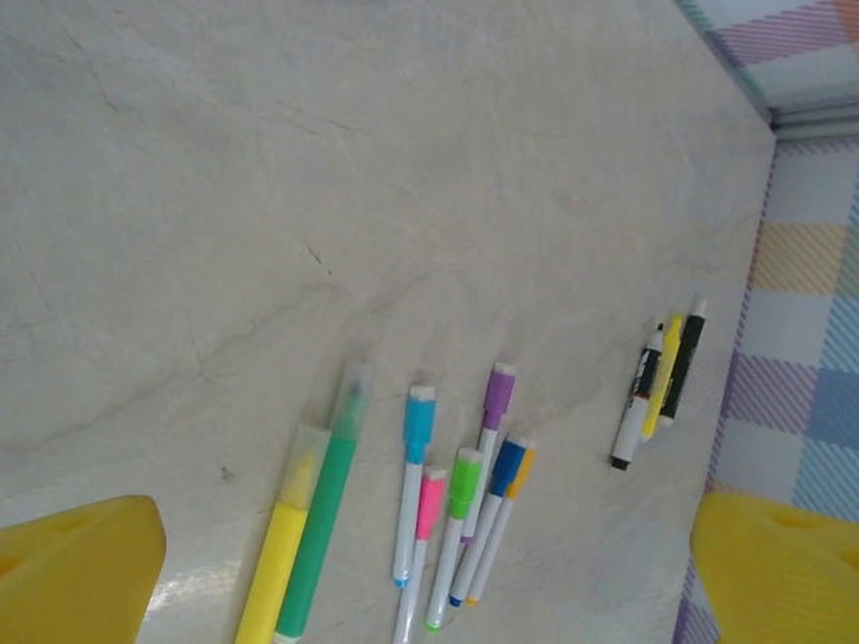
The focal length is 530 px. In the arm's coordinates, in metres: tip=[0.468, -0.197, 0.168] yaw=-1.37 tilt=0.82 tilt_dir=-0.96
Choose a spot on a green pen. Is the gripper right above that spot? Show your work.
Green pen: at (356, 385)
Going straight down, the gripper lands at: (154, 377)
Gap right in the picture ≈ 0.085 m
Gap up in the picture ≈ -0.018 m
Picture right, in the arm's axes = (cos(yaw), sin(yaw)) = (cos(-1.37), sin(-1.37)) = (0.199, -0.980)
Picture up, in the arm's axes = (-sin(yaw), cos(yaw)) = (0.980, 0.199)
Move = gap right × picture right + gap up × picture up = 0.085 × (0.199, -0.980) + (-0.018) × (0.980, 0.199) = (-0.001, -0.087) m
Target = tip + move = (0.468, -0.197) + (-0.001, -0.087) = (0.467, -0.284) m
Distance to move = √((-0.001)² + (-0.087)²) = 0.087 m
Lined up (within 0.02 m)? 0.087 ≥ 0.02, so no
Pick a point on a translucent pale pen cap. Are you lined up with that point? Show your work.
Translucent pale pen cap: at (309, 448)
Going straight down, the gripper lands at: (154, 377)
Gap right in the picture ≈ 0.059 m
Gap up in the picture ≈ -0.043 m
Picture right, in the arm's axes = (cos(yaw), sin(yaw)) = (cos(-1.37), sin(-1.37)) = (0.199, -0.980)
Picture up, in the arm's axes = (-sin(yaw), cos(yaw)) = (0.980, 0.199)
Move = gap right × picture right + gap up × picture up = 0.059 × (0.199, -0.980) + (-0.043) × (0.980, 0.199) = (-0.030, -0.066) m
Target = tip + move = (0.468, -0.197) + (-0.030, -0.066) = (0.438, -0.263) m
Distance to move = √((-0.030)² + (-0.066)²) = 0.072 m
Lined up (within 0.02 m)? 0.072 ≥ 0.02, so no
